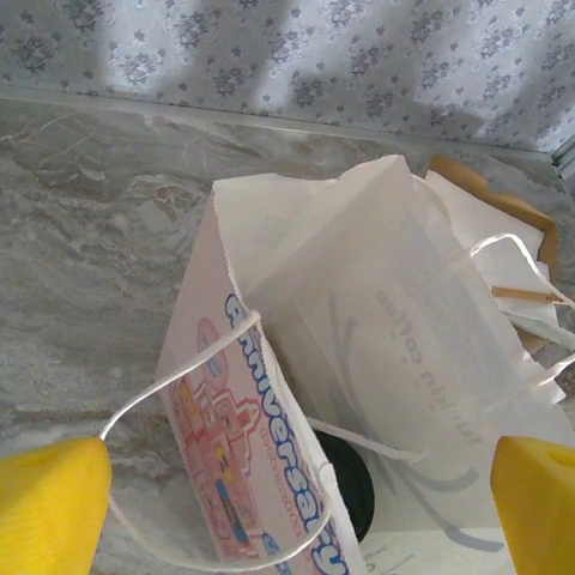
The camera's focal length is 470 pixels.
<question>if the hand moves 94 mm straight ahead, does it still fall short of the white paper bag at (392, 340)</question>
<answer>Yes</answer>
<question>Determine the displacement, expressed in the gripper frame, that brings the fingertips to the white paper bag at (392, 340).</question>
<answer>Right 62 mm, down 94 mm, forward 198 mm</answer>
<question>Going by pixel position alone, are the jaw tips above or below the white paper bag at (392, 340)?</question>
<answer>Below</answer>
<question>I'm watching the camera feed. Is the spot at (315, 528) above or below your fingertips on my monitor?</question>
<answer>Below</answer>
